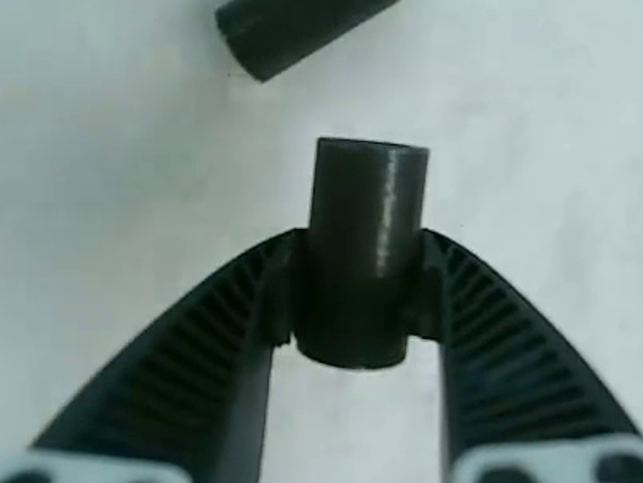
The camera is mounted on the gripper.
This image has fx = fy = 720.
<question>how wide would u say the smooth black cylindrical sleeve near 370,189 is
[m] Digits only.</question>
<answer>0.019</answer>
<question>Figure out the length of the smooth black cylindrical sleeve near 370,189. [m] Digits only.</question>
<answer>0.038</answer>
